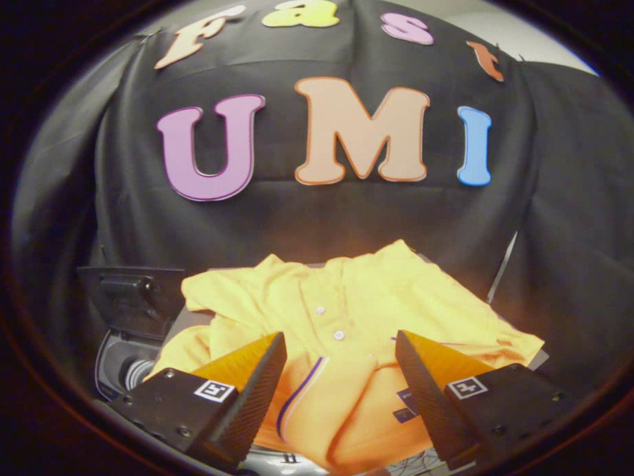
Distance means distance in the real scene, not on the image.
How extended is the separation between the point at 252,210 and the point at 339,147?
0.274m

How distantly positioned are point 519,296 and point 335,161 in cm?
106.6

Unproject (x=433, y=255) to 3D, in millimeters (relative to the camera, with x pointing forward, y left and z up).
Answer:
(650, -370, -62)

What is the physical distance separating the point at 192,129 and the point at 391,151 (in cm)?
50.5

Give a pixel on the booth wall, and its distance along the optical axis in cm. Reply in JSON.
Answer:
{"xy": [341, 215], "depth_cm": 56.1}

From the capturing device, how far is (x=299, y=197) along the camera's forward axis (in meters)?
0.535

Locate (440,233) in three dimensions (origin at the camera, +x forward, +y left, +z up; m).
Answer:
(0.616, -0.375, 0.019)

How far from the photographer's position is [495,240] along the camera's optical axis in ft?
2.221

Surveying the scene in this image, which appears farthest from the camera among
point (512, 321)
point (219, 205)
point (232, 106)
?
point (512, 321)

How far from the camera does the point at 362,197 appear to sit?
1.784 feet

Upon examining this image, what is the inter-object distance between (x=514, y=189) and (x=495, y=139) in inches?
9.85

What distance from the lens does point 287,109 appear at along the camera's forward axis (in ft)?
1.406

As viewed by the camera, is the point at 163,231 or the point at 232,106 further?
the point at 163,231

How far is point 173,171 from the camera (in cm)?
49.2

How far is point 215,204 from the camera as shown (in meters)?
0.538

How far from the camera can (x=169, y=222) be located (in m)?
0.547

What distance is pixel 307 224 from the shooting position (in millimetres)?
567

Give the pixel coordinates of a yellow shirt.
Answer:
(341, 311)

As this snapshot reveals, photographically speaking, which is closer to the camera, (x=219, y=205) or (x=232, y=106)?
(x=232, y=106)
